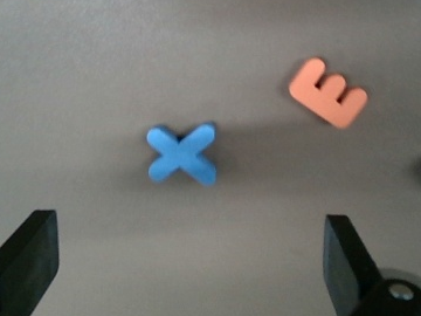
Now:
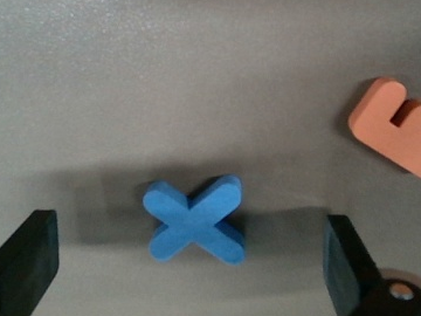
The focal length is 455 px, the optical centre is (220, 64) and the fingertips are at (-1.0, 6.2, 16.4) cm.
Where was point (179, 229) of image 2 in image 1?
[170, 158]
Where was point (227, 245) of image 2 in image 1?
[203, 168]
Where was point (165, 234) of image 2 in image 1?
[160, 162]
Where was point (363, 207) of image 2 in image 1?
[295, 145]
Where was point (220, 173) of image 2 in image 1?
[201, 120]
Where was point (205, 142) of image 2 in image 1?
[190, 101]
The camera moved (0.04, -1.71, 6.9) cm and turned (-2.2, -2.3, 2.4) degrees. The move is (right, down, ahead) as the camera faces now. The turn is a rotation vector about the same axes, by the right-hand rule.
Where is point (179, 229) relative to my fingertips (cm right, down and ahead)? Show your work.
Same point in image 1: (170, 158)
Lens distortion: small
With the camera's turn undone = (170, 158) rotated by (2.2, 2.3, -2.4) degrees = (192, 141)
Parallax in y = 141 - 229 = -88 px
Pixels from centre = 141 - 64 = 77 px
Depth = (focal length × move down - pixels from centre × move ahead) / parallax = (455 × (-1.71) - 77 × 6.9) / (-88) = (-778.05 - 531.3) / (-88) = -1309.35 / (-88) = 14.9 cm
Right of the camera = (x - centre x) × depth / focal length = (179 - 220) × 14.9 / 455 = -1.3 cm
Down from the camera = (y - centre y) × depth / focal length = (229 - 64) × 14.9 / 455 = 5.4 cm
Offset = (right, down, depth) - fingertips = (-1.3, 5.4, 14.9) - (-1.0, 6.2, 16.4) = (-0.3, -0.8, -1.5) cm
Between the fingers? yes
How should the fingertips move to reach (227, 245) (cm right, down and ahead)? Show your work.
Same point in image 1: (203, 168)
Lens distortion: small
With the camera's turn undone = (203, 168) rotated by (2.2, 2.3, -2.4) degrees = (225, 150)
Parallax in y = 150 - 245 = -95 px
Pixels from centre = 150 - 64 = 86 px
Depth = (focal length × move down - pixels from centre × move ahead) / parallax = (455 × (-1.71) - 86 × 6.9) / (-95) = (-778.05 - 593.4) / (-95) = -1371.45 / (-95) = 14.4 cm
Right of the camera = (x - centre x) × depth / focal length = (227 - 220) × 14.4 / 455 = 0.2 cm
Down from the camera = (y - centre y) × depth / focal length = (245 - 64) × 14.4 / 455 = 5.7 cm
Offset = (right, down, depth) - fingertips = (0.2, 5.7, 14.4) - (-1.0, 6.2, 16.4) = (1.2, -0.5, -2.0) cm
Between the fingers? yes
